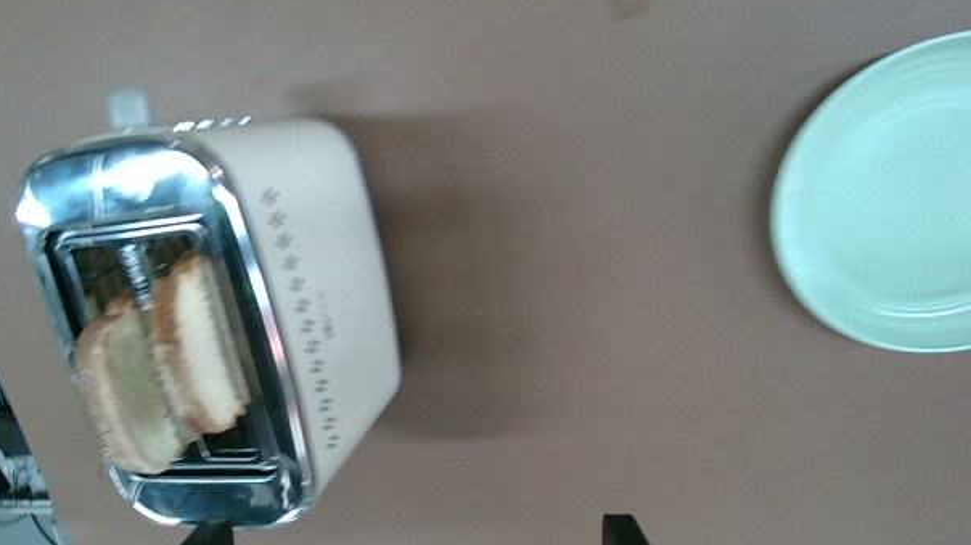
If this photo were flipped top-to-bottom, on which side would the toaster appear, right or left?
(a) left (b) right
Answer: (a) left
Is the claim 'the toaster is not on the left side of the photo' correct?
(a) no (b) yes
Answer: (a) no
